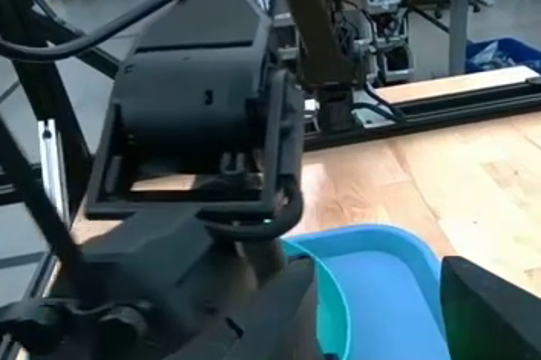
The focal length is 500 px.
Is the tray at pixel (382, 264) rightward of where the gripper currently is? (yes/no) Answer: yes
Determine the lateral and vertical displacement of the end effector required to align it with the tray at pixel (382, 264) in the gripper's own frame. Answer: 1.6 in right, 7.2 in down
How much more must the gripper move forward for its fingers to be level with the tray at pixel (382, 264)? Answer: about 13.2 in
